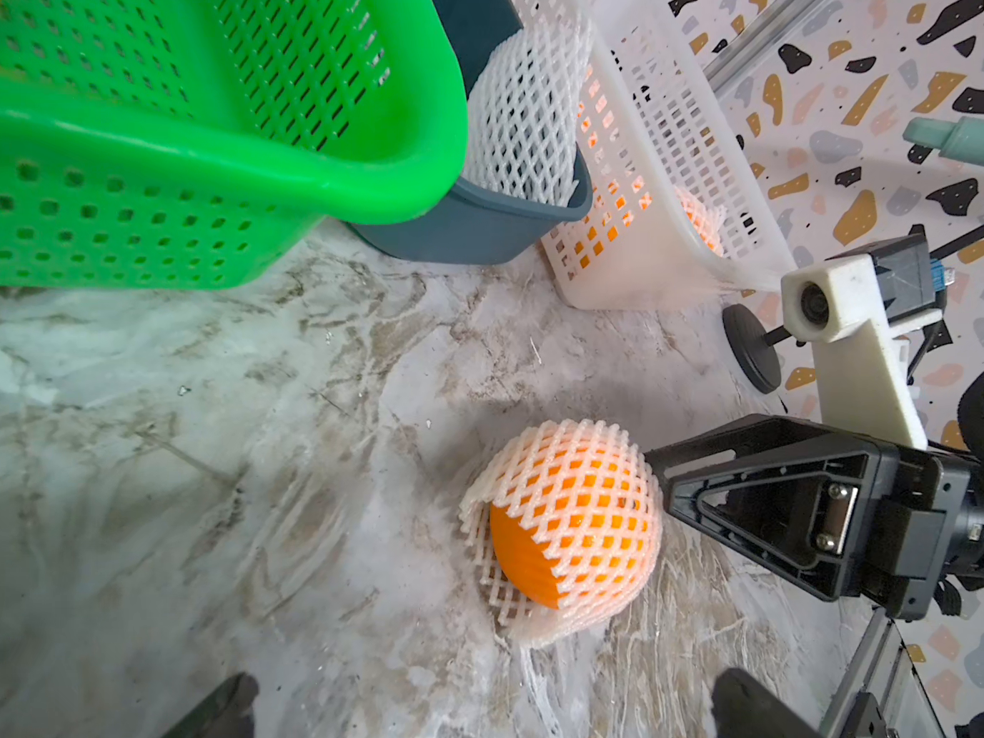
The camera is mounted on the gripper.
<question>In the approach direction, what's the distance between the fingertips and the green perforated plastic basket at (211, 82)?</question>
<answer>19.0 centimetres</answer>
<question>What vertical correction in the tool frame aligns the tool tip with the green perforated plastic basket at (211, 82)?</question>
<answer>up 11.9 centimetres</answer>
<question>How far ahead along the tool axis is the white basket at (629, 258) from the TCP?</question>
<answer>24.0 centimetres</answer>
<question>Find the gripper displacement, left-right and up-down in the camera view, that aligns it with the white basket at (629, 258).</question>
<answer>right 9.0 centimetres, then up 4.1 centimetres</answer>
